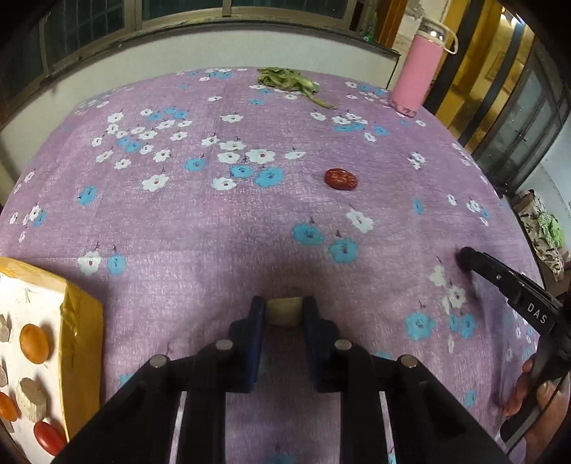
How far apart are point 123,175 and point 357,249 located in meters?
0.224

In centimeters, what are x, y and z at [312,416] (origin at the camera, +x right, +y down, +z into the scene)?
(1.8, 9.9, 9.8)

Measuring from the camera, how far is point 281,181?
0.593ft

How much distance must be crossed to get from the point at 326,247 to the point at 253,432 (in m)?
0.131

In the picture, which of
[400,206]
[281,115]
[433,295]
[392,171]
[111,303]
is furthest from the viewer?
[281,115]

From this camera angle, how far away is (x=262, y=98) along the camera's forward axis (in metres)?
0.265

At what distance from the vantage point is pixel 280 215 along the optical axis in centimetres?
16.3

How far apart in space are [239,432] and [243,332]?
6.7 cm

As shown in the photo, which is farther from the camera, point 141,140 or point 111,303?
point 141,140

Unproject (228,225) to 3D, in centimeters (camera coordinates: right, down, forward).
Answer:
(-3.8, -1.4, 15.3)

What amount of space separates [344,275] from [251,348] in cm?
8.8

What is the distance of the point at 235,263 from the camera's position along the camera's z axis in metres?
0.139

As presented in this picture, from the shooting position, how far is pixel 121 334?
0.104 m

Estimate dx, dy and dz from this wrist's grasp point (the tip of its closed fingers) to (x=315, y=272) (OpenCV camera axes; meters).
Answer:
(0.022, -0.017, 0.013)

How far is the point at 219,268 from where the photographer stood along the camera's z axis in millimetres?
136

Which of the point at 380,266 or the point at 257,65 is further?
the point at 257,65

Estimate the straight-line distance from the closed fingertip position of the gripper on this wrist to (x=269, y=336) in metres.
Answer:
0.022

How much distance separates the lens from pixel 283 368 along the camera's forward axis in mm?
111

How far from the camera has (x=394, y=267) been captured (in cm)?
15.4

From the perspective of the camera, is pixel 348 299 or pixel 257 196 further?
pixel 257 196

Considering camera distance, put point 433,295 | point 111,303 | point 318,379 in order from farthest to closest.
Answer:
point 433,295
point 111,303
point 318,379

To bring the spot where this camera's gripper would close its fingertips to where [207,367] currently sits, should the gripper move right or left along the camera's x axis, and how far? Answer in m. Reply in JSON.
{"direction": "left", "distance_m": 0.026}

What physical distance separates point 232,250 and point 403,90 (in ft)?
1.423

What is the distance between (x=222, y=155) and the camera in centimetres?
18.9

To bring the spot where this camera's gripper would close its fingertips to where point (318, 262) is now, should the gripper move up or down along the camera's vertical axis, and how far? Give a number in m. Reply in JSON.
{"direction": "up", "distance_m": 0.023}

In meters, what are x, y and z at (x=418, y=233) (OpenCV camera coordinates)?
(0.126, -0.011, 0.176)

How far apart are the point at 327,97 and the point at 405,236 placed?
10.69 inches
